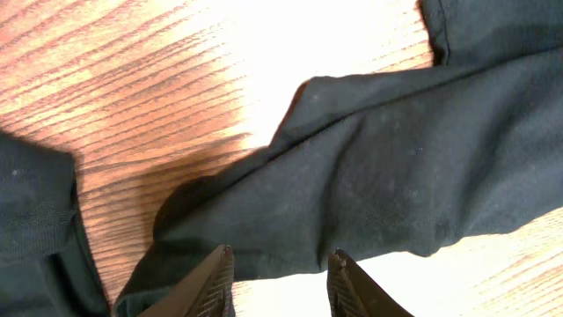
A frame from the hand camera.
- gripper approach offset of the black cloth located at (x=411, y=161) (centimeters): 8
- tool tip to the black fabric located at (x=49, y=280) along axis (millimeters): 46
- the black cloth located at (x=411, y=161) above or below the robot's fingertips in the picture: above
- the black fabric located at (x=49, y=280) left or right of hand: left
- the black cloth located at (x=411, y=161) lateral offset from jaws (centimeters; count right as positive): 8
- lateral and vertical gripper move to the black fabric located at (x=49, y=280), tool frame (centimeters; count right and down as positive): (-14, 6)
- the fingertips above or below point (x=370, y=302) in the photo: above
